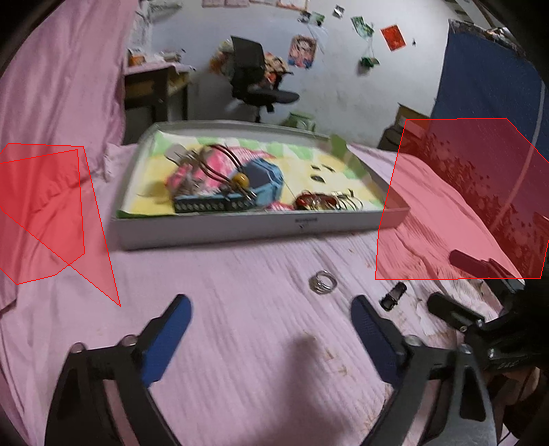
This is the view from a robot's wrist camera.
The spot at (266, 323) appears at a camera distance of 13.2 cm.
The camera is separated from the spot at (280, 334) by 12.6 cm.
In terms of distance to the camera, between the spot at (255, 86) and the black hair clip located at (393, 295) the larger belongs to the spot at (255, 86).
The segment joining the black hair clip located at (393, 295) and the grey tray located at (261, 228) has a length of 14.1 cm.
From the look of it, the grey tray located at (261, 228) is 18.1 cm from the camera.
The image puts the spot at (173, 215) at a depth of 14.1 cm.
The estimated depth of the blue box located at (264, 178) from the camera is 20.3 cm.
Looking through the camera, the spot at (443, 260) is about 22.9 cm away.
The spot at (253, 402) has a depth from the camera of 8.9 cm.
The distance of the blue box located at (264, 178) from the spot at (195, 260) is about 10.3 cm.
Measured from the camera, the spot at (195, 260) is 16.0 cm away.
